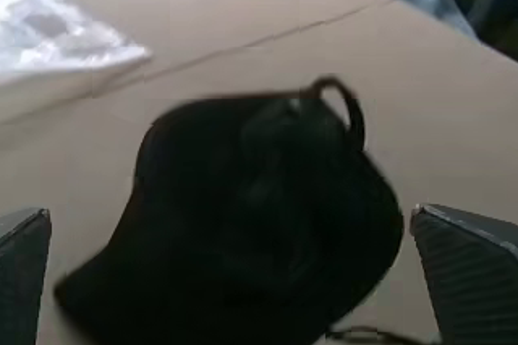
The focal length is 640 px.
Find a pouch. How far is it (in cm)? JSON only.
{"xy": [242, 232], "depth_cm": 18.9}
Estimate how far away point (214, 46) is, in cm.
42.5
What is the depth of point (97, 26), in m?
0.390
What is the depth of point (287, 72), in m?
0.431
